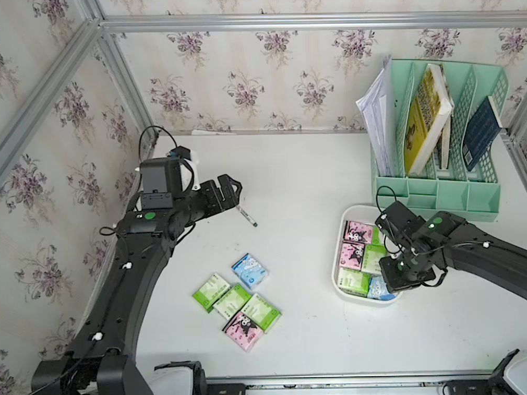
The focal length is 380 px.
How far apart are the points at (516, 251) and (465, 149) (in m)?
0.65
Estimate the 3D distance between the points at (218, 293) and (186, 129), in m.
0.60
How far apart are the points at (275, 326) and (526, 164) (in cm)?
91.5
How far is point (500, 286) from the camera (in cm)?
53.3
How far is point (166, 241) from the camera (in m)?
0.56
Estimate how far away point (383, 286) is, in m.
0.76
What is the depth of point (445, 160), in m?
1.11
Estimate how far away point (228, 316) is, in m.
0.83
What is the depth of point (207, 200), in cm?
72.6
